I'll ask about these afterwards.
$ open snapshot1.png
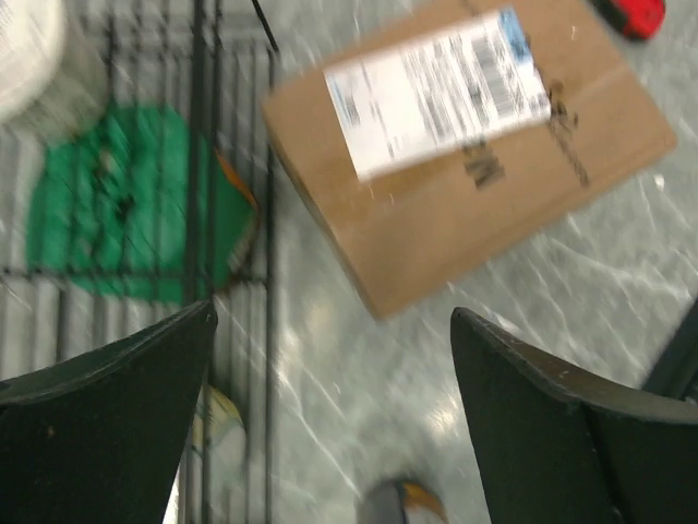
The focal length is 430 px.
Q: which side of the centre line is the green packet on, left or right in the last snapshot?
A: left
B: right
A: A
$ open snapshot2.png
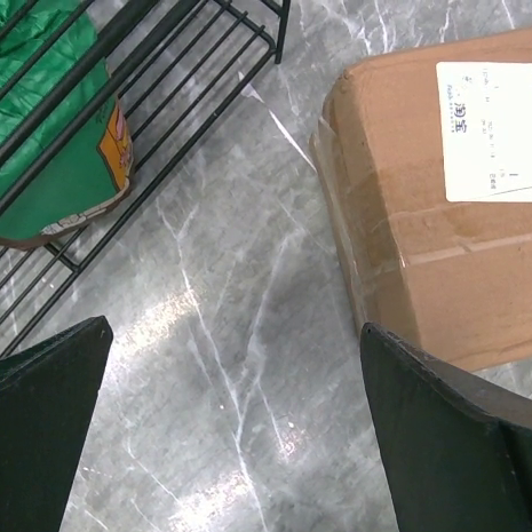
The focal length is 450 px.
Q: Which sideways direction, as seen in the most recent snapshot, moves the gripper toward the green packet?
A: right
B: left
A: B
